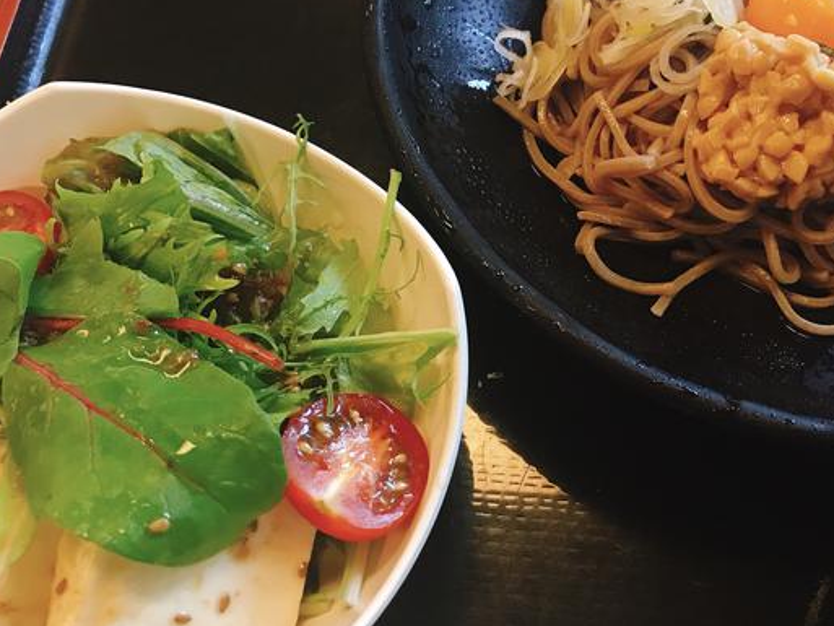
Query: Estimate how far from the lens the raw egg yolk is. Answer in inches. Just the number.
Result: 13.6
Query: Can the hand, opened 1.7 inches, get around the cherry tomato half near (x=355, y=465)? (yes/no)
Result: Yes.
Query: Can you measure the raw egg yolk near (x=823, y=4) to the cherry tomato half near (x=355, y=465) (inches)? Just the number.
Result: 6.8
